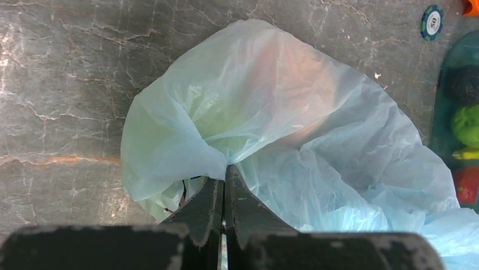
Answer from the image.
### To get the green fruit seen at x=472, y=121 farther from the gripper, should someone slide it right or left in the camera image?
right

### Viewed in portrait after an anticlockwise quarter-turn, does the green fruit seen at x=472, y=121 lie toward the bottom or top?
top

